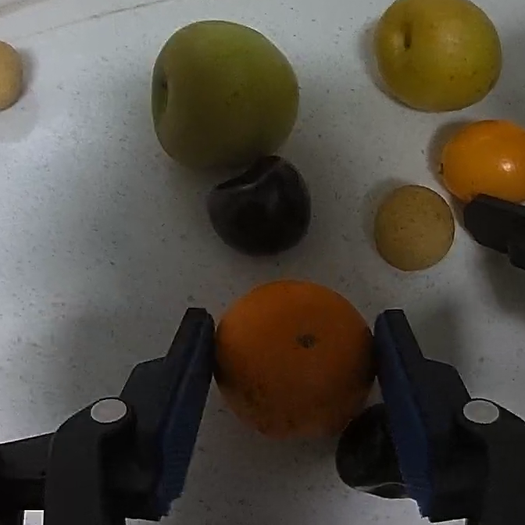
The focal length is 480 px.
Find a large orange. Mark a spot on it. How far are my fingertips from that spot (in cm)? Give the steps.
Where the fingertips would meet: pixel (292, 323), depth ≈ 13.1 cm
Large orange: pixel (294, 358), depth ≈ 10.3 cm
Forward = object depth − fingertip depth = 10.3 − 13.1 = -2.8 cm
Right of the fingertips ≈ 0.0 cm
Down from the fingertips ≈ 0.1 cm
Total distance = √(forward² + right² + down²) = √((-2.8)² + 0.0² + 0.1²) = 2.8 cm
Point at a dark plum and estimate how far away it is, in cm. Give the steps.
Pixel: (258, 205)
Opposite edges: (220, 236), (306, 185)
Size in the image = √((306 − 220)² + (236 − 185)²) = 100 px
Physical size ≈ 2.9 cm
Depth = focal length × physical size ÷ size in the image = 480 × 2.9 ÷ 100 = 13.9 cm
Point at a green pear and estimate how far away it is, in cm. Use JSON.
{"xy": [223, 92], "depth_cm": 12.8}
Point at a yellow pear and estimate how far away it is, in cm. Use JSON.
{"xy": [438, 51], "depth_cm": 15.5}
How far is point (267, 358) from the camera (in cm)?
10.3
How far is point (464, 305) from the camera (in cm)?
14.8
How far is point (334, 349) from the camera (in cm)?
10.5
